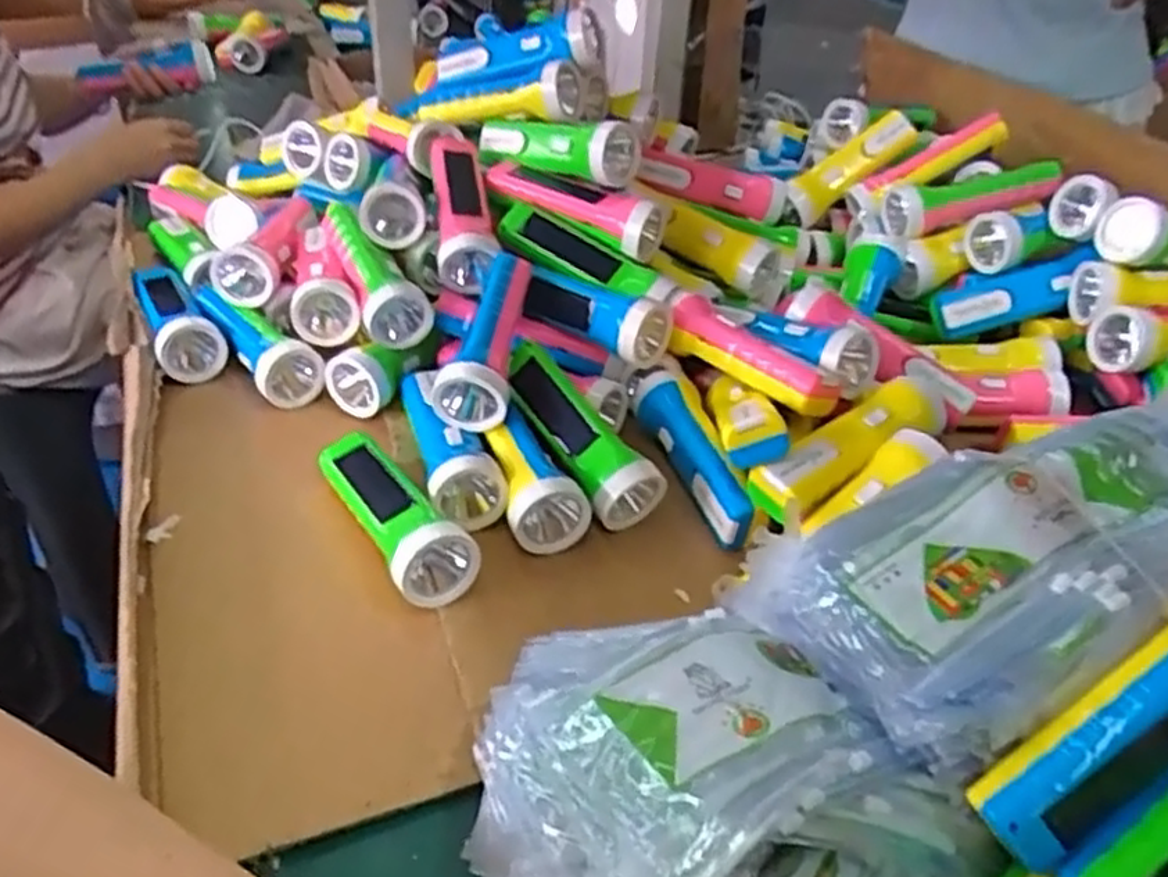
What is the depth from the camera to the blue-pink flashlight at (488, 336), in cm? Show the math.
Opposite edges: (512, 255), (460, 429)
Real size parallel to the image plane ≈ 14.2 cm
Size in the image = √((512 − 460)² + (429 − 255)²) = 182 px
Focal length ≈ 910 px
Distance = focal length × real size ÷ size in the image = 910 × 14.2 ÷ 182 = 71.0 cm
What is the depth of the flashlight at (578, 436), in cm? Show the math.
Opposite edges: (511, 355), (658, 506)
Real size parallel to the image plane ≈ 15.6 cm
Size in the image = √((658 − 511)² + (506 − 355)²) = 211 px
Distance = focal length × real size ÷ size in the image = 910 × 15.6 ÷ 211 = 67.3 cm
